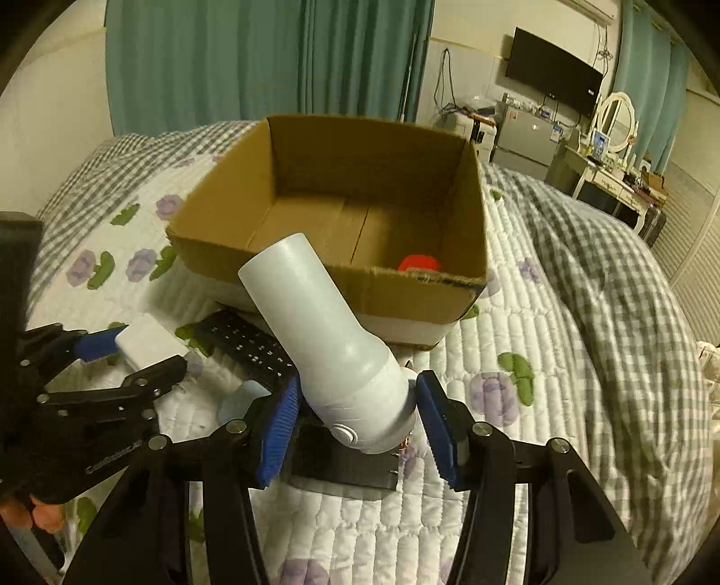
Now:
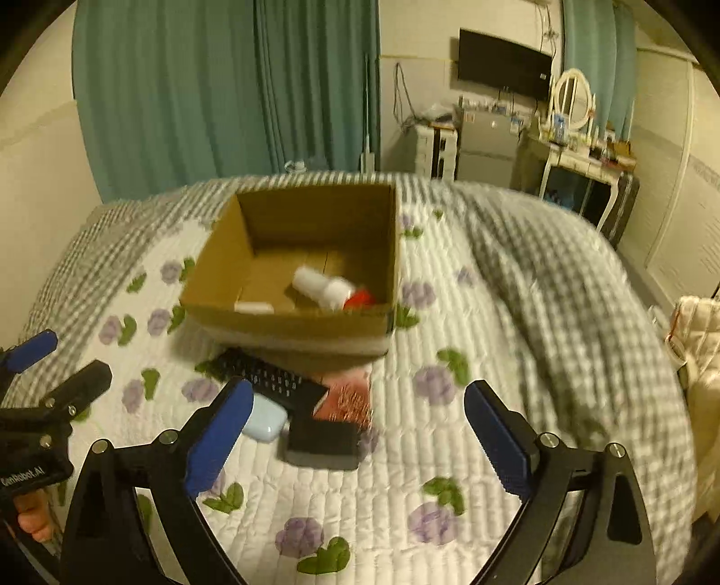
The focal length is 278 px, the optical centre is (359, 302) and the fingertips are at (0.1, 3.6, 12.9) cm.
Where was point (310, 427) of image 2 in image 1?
[323, 436]
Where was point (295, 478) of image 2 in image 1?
[296, 504]
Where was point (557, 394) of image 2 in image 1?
[620, 426]
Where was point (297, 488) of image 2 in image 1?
[297, 519]
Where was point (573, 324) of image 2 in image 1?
[640, 347]
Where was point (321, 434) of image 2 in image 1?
[339, 448]
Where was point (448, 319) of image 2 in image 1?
[513, 316]
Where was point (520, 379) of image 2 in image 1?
[587, 403]
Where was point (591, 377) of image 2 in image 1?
[654, 411]
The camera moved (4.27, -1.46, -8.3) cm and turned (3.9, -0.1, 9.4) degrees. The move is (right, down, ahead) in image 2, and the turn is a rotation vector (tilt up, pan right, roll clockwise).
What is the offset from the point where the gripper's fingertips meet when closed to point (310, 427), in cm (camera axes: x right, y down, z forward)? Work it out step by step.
In image 1: (323, 436)
Lens distortion: too large to triangulate
Depth ≈ 23.3 cm
Right of the camera ≈ -4.5 cm
Down from the camera ≈ 11.5 cm
From the fingertips = (right, down, depth) - fingertips = (-4.5, 11.5, 23.3) - (0.1, 3.6, 12.9) = (-4.6, 7.9, 10.4) cm
Is that point where the fingertips would close? no
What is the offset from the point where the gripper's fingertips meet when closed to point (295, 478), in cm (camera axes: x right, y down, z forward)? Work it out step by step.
In image 1: (296, 504)
Lens distortion: too large to triangulate
Depth ≈ 22.2 cm
Right of the camera ≈ -6.2 cm
Down from the camera ≈ 16.8 cm
From the fingertips = (right, down, depth) - fingertips = (-6.2, 16.8, 22.2) - (0.1, 3.6, 12.9) = (-6.3, 13.2, 9.3) cm
Is that point where the fingertips would close? no
